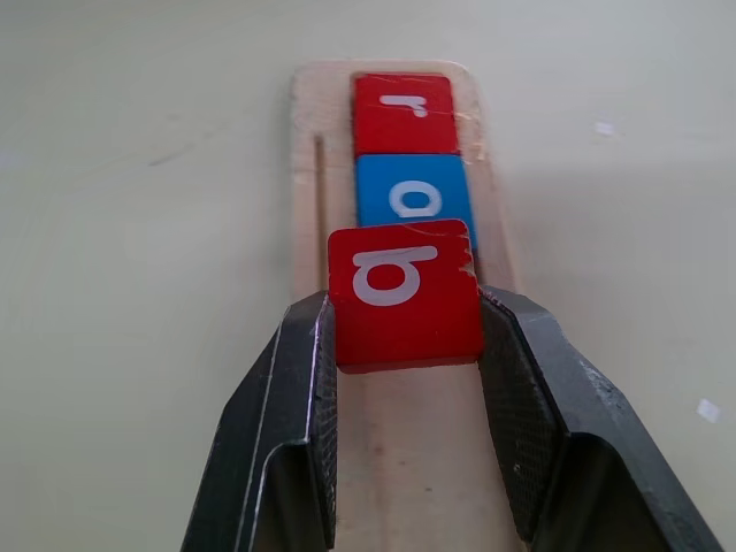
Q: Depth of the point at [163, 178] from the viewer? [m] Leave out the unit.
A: 0.132
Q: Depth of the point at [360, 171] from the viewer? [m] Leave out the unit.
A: 0.128
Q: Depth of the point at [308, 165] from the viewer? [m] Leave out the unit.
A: 0.132
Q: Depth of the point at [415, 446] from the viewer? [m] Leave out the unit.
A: 0.102
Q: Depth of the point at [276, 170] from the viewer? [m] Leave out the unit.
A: 0.134
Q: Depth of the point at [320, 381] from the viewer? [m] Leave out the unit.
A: 0.068
